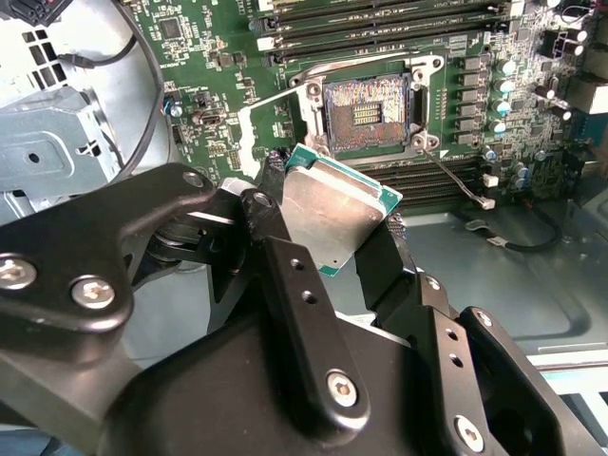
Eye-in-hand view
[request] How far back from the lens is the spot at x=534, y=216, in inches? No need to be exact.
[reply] Looks like 11 in.
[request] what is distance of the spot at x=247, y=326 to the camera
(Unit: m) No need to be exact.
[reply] 0.08 m from the camera.
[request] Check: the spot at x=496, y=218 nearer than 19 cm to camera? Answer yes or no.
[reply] no
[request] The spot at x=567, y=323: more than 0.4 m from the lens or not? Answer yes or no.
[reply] no
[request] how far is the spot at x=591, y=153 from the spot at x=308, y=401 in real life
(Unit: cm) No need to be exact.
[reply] The distance is about 30 cm.
